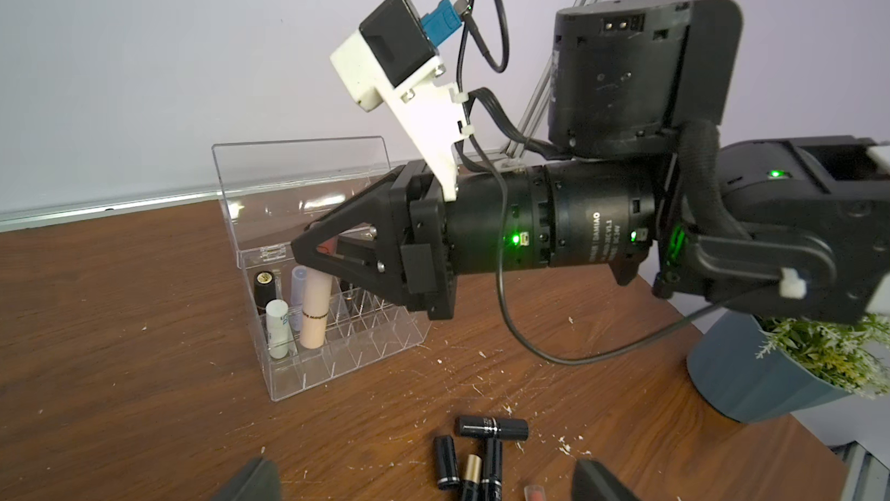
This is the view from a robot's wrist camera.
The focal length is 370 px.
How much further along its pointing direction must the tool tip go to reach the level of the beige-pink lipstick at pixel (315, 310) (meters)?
0.156
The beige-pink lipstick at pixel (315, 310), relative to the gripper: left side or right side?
left
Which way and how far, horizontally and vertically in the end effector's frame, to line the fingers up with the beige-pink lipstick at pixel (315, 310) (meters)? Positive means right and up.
(-0.075, -0.062)
